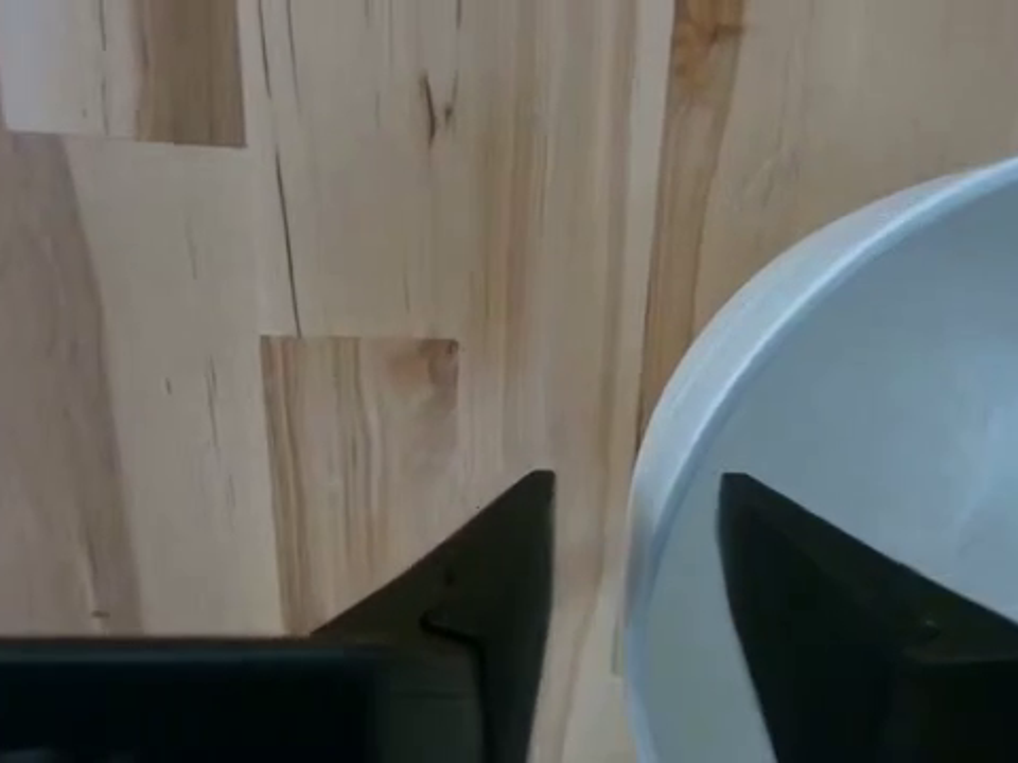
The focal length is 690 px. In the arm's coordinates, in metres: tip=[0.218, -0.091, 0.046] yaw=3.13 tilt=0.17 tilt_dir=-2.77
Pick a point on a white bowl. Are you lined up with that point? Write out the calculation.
White bowl: pixel (974, 371)
Spot straight below the gripper: (584, 388)
Offset right in the picture ~ 0.084 m
Offset up in the picture ~ 0.009 m
Picture right, in the arm's axes = (cos(yaw), sin(yaw)) = (cos(3.13), sin(3.13)) = (-1.000, 0.012)
Picture up, in the arm's axes = (-sin(yaw), cos(yaw)) = (-0.012, -1.000)
Move = offset right * picture right + offset up * picture up = 0.084 * (-1.000, 0.012) + 0.009 * (-0.012, -1.000) = (-0.084, -0.008) m
Goal = tip + move = (0.218, -0.091) + (-0.084, -0.008) = (0.134, -0.099) m
Length of the move = sqrt((-0.084)**2 + (-0.008)**2) = 0.084 m
Lined up (within 0.02 m)? 0.084 >= 0.02, so no
